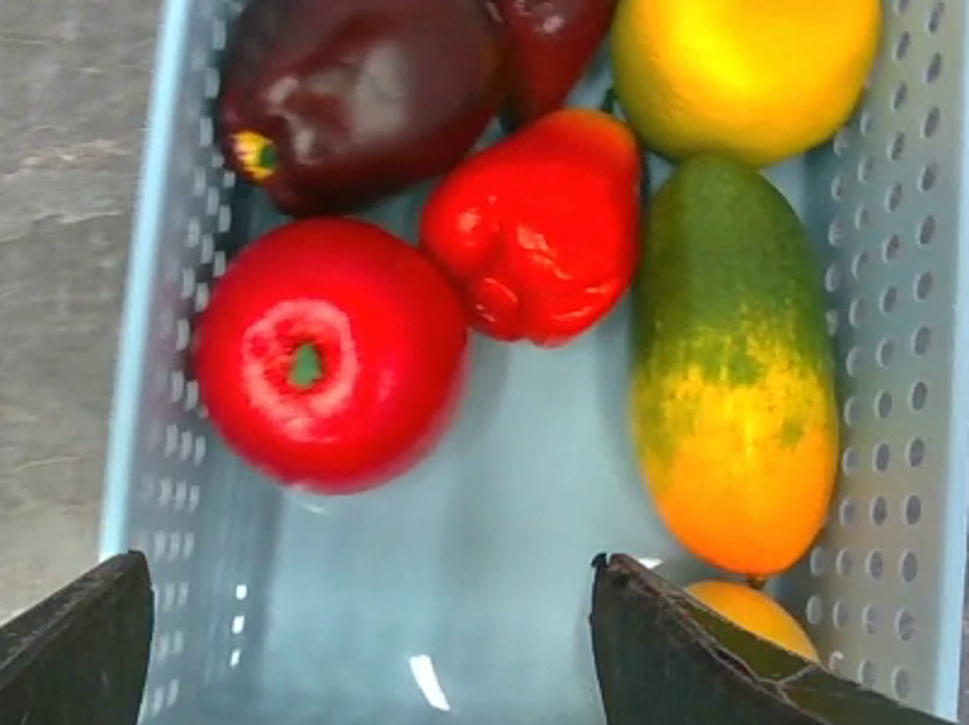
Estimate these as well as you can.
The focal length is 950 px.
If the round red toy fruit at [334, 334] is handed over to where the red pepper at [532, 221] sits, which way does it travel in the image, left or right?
right
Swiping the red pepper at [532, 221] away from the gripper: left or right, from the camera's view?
right
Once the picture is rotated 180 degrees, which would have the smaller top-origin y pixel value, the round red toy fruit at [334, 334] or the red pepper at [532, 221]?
the round red toy fruit
